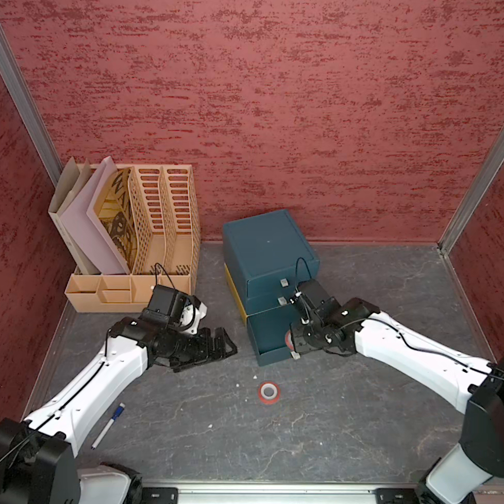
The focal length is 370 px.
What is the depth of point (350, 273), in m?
1.161
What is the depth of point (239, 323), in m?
1.036
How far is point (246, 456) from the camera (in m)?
0.823
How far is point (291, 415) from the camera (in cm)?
88.0
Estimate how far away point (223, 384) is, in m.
0.927
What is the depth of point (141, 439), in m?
0.842
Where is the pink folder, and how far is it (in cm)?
(97, 256), 100.7 cm
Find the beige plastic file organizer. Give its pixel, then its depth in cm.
(159, 249), 119.5 cm
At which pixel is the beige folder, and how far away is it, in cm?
(82, 266), 101.0 cm
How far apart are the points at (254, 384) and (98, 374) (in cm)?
49.1
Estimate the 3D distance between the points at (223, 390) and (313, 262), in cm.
38.2
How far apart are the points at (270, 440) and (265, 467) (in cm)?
5.7
